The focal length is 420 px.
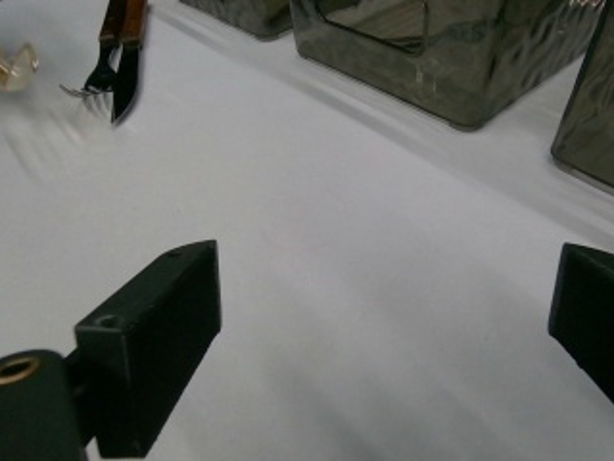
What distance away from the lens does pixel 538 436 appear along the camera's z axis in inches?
4.43

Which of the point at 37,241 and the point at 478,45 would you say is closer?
the point at 478,45

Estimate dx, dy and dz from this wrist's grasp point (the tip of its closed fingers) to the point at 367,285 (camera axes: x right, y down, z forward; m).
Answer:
(0.004, 0.014, 0.045)

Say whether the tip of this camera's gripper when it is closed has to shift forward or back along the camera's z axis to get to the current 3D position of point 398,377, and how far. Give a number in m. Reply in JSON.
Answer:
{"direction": "forward", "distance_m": 0.020}

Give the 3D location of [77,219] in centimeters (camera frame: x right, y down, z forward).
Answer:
(-10.9, -0.5, 20.8)

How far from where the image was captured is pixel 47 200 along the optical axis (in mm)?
222

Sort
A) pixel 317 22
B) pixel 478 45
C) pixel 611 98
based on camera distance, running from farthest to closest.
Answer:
pixel 317 22, pixel 478 45, pixel 611 98

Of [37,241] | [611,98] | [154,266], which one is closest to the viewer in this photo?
[154,266]

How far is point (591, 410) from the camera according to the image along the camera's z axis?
0.114 meters

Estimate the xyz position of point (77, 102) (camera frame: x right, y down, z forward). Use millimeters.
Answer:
(-150, -84, 288)

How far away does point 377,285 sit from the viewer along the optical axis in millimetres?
156

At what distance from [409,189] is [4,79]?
0.238 metres

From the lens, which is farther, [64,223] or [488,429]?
[64,223]

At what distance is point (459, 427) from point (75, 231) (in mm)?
183

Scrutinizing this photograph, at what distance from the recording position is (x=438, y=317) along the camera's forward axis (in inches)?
5.62

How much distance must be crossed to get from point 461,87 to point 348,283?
114 mm

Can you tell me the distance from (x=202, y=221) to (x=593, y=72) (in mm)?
173

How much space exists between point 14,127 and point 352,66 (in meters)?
0.215

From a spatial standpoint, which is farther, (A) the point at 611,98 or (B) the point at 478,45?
(B) the point at 478,45

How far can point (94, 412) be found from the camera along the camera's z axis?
63 millimetres

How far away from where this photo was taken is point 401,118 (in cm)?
22.4

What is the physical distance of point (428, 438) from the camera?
118mm

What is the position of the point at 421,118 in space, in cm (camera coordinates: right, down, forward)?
(6.2, -6.1, 22.2)

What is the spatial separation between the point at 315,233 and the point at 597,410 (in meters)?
0.115

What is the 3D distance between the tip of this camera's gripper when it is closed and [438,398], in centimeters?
5.2

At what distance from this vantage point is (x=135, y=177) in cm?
22.4

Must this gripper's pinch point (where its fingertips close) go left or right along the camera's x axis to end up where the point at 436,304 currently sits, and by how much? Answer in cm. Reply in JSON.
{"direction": "right", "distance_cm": 2.8}
